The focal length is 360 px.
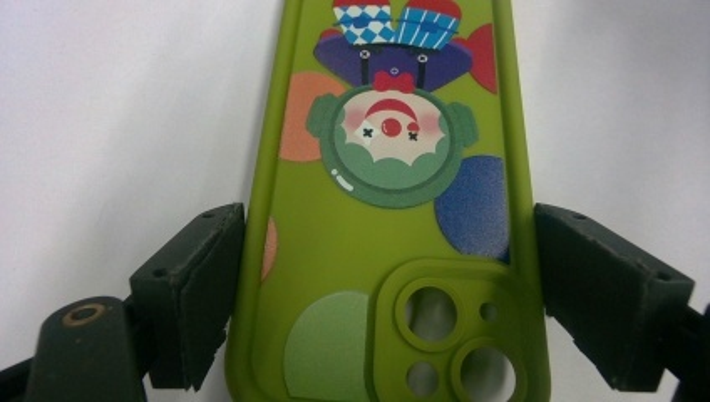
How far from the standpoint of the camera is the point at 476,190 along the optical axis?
0.089m

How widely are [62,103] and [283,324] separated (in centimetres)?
10.7

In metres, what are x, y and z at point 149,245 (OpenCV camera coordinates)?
(-0.060, 0.013, 0.105)

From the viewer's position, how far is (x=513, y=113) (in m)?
0.096

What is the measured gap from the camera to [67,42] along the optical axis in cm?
12.4

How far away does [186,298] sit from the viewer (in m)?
0.060

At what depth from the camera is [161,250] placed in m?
0.068

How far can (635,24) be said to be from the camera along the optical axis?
5.30 inches

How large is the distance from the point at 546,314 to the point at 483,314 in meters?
0.016

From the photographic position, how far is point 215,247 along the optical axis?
7.2 centimetres

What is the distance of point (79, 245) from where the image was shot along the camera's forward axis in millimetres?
105

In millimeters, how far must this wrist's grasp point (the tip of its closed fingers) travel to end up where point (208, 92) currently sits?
73

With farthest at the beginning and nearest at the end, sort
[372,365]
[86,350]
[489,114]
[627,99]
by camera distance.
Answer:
[627,99] > [489,114] > [372,365] > [86,350]

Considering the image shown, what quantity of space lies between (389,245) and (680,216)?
10.0cm

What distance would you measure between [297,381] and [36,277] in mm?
84

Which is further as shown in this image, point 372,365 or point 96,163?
point 96,163

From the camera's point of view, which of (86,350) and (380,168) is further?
(380,168)

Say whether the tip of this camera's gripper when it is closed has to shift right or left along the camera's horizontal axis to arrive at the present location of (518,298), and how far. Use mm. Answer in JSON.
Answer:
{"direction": "right", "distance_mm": 26}

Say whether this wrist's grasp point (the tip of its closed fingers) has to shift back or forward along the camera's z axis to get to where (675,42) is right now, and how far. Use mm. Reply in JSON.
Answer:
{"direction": "forward", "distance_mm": 19}

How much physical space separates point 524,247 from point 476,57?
5.4cm

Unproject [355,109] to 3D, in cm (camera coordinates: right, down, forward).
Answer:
(0.0, -2.4, 9.5)

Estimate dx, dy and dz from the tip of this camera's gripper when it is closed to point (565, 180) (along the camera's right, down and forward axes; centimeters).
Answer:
(5.8, -1.4, 0.2)

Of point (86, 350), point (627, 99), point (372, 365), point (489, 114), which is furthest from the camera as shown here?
point (627, 99)

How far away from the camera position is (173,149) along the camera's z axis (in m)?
0.114

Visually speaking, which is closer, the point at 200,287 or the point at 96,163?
the point at 200,287

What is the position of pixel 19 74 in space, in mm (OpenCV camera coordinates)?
(-111, -42, 120)

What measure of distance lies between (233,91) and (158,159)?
0.107 ft
